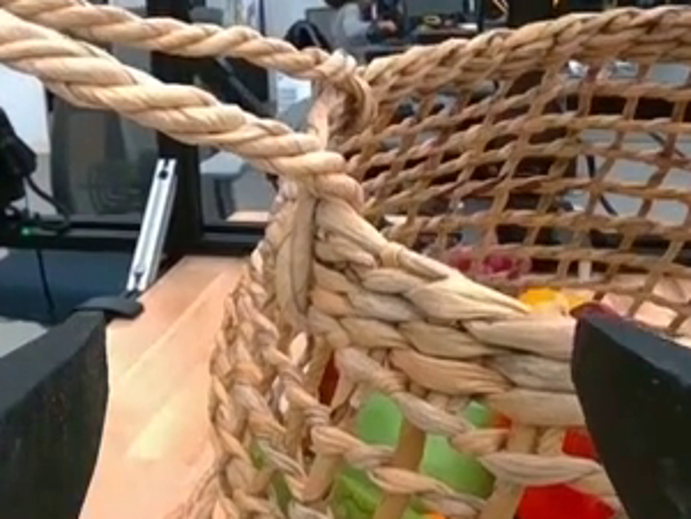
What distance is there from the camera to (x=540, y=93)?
0.370m

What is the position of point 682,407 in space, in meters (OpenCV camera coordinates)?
(0.038, 0.016, 0.089)

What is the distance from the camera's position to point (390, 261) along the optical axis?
170 mm

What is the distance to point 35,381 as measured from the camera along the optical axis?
0.078 metres

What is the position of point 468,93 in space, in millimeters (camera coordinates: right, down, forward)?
(58, -79, 358)

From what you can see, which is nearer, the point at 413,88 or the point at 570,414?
the point at 570,414

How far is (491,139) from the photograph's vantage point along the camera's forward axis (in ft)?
1.261

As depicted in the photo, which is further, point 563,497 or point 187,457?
point 187,457

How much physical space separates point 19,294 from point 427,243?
127.9 centimetres

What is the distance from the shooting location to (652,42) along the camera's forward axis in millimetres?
347

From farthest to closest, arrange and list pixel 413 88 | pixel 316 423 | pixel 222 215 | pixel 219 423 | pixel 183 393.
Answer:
pixel 222 215, pixel 183 393, pixel 413 88, pixel 219 423, pixel 316 423

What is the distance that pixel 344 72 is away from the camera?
0.904ft

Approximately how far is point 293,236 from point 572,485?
86 mm

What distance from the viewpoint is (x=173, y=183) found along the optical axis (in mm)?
774

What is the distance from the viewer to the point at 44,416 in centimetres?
7.9

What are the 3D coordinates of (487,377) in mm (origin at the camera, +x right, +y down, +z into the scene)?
(28, 24, 157)

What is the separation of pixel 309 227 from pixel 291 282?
1.7 centimetres

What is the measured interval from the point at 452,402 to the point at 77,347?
9.4 cm

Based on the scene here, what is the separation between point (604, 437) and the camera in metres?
0.105

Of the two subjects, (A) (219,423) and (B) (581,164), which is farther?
(B) (581,164)

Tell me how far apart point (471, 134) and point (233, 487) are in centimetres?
20.8

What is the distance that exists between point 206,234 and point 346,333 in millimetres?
675

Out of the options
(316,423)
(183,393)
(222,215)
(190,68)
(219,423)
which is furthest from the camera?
(222,215)
